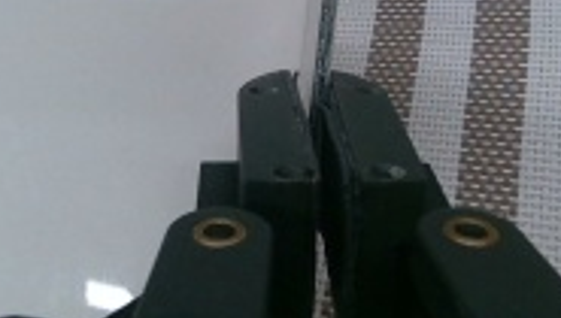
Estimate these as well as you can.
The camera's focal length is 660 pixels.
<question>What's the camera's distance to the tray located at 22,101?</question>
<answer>Around 138 millimetres.</answer>
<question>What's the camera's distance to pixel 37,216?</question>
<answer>Around 130 millimetres.</answer>
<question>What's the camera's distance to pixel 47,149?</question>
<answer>Around 133 millimetres.</answer>
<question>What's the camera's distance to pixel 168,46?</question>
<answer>Around 129 millimetres.</answer>
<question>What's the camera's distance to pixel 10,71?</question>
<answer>Around 141 millimetres.</answer>
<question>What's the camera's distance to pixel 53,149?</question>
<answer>Around 133 millimetres.</answer>
